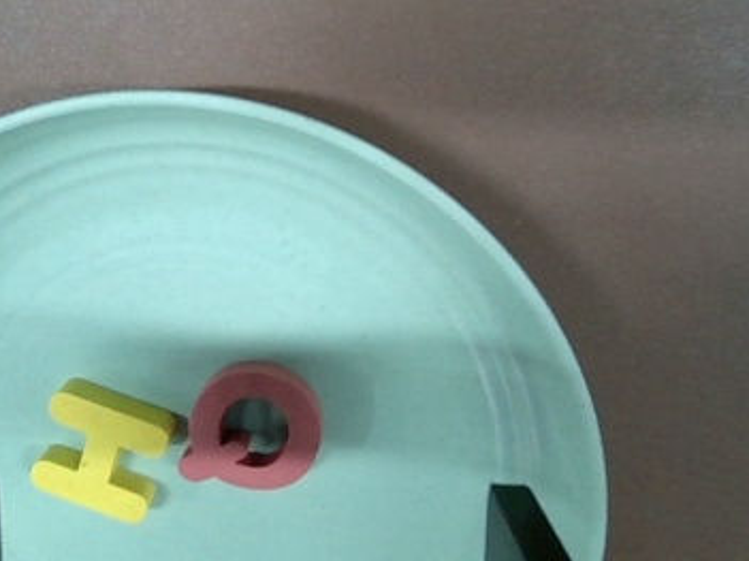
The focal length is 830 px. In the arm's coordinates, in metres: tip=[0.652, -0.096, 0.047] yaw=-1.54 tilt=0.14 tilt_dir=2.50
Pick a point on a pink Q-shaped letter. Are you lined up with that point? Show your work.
Pink Q-shaped letter: pixel (220, 453)
Spot straight below the gripper: (271, 422)
Offset right in the image ≈ -0.012 m
Offset up in the image ≈ -0.007 m
Image right, in the arm's axes = (cos(yaw), sin(yaw)) = (cos(-1.54), sin(-1.54)) = (0.031, -1.000)
Image up, in the arm's axes = (-sin(yaw), cos(yaw)) = (1.000, 0.031)
Move = offset right × image right + offset up × image up = -0.012 × (0.031, -1.000) + (-0.007) × (1.000, 0.031) = (-0.007, 0.012) m
New position = tip + move = (0.652, -0.096) + (-0.007, 0.012) = (0.645, -0.084) m
Distance to move = √((-0.007)² + 0.012²) = 0.014 m
Lined up (within 0.02 m)? 0.014 < 0.02, so yes
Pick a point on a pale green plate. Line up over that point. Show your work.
Pale green plate: pixel (135, 244)
Spot straight below the gripper: (271, 422)
Offset right in the image ≈ -0.033 m
Offset up in the image ≈ 0.046 m
Image right, in the arm's axes = (cos(yaw), sin(yaw)) = (cos(-1.54), sin(-1.54)) = (0.031, -1.000)
Image up, in the arm's axes = (-sin(yaw), cos(yaw)) = (1.000, 0.031)
Move = offset right × image right + offset up × image up = -0.033 × (0.031, -1.000) + 0.046 × (1.000, 0.031) = (0.045, 0.034) m
New position = tip + move = (0.652, -0.096) + (0.045, 0.034) = (0.697, -0.062) m
Distance to move = √(0.045² + 0.034²) = 0.056 m
Lined up before moving (within 0.02 m)? 0.056 ≥ 0.02, so no
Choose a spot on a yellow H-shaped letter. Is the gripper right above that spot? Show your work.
Yellow H-shaped letter: pixel (88, 478)
Spot straight below the gripper: (271, 422)
Offset right in the image ≈ -0.047 m
Offset up in the image ≈ -0.015 m
Image right, in the arm's axes = (cos(yaw), sin(yaw)) = (cos(-1.54), sin(-1.54)) = (0.031, -1.000)
Image up, in the arm's axes = (-sin(yaw), cos(yaw)) = (1.000, 0.031)
Move = offset right × image right + offset up × image up = -0.047 × (0.031, -1.000) + (-0.015) × (1.000, 0.031) = (-0.016, 0.047) m
New position = tip + move = (0.652, -0.096) + (-0.016, 0.047) = (0.636, -0.049) m
Distance to move = √((-0.016)² + 0.047²) = 0.050 m
Lined up (within 0.02 m)? 0.050 ≥ 0.02, so no
